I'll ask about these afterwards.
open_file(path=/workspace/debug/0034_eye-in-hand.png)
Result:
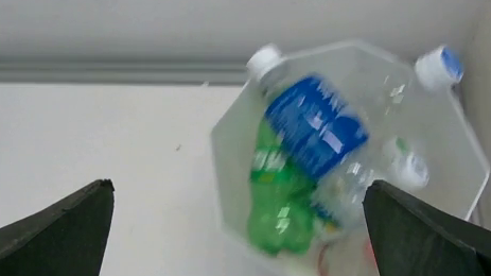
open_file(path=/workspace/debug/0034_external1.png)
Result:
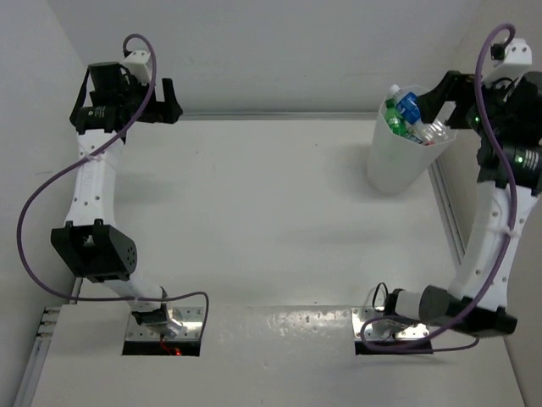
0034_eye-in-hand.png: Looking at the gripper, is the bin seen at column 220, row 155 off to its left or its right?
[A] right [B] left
[B]
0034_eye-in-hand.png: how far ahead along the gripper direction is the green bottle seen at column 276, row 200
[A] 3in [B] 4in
[B]
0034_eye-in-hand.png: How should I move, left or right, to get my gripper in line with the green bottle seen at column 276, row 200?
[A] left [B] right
[B]
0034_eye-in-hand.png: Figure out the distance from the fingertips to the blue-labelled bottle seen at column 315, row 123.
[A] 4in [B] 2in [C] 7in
[C]
